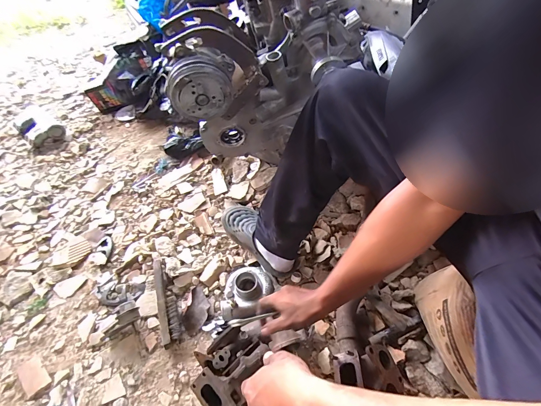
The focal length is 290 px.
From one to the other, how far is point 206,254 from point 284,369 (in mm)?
616

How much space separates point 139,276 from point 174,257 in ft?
0.35

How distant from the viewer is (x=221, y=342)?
57.2 cm

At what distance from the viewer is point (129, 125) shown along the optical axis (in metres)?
1.36

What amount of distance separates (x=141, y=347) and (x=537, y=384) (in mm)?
730

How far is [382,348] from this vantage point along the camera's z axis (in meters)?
0.57

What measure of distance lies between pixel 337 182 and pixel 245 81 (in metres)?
0.31

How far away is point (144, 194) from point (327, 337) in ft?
2.60

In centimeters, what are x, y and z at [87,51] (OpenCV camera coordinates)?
(-116.9, -96.9, 184.1)

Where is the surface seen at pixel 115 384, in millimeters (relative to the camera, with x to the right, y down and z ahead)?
(-350, 411, 651)

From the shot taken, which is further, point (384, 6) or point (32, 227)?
point (384, 6)

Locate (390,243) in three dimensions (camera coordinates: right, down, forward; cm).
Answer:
(17.4, 5.9, 41.7)

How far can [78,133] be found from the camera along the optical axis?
4.387 feet

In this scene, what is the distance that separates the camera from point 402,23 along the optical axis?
1.13 metres

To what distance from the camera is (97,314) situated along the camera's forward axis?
0.75 meters

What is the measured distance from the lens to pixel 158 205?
40.44 inches

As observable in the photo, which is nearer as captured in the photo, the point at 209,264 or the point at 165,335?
the point at 165,335

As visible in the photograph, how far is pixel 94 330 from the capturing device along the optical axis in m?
0.73

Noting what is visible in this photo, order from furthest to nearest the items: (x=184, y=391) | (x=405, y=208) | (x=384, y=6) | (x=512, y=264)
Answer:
(x=384, y=6) → (x=184, y=391) → (x=405, y=208) → (x=512, y=264)

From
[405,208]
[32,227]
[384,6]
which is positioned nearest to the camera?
[405,208]

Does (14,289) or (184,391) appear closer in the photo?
(184,391)

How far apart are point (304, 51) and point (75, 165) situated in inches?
41.52

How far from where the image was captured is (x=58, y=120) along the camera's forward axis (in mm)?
1397
